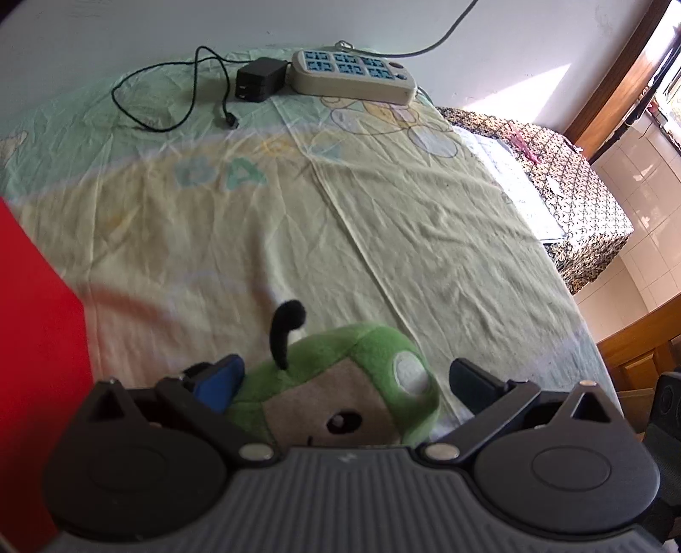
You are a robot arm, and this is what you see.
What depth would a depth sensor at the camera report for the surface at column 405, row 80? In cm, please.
36.3

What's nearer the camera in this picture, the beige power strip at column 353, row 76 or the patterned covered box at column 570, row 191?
beige power strip

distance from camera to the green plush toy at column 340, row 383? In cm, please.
12.3

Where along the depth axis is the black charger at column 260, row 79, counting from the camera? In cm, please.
29.5

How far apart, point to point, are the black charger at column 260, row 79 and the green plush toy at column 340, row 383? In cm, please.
33.6

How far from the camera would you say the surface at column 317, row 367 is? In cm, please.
12.7

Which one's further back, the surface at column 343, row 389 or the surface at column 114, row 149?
surface at column 114, row 149

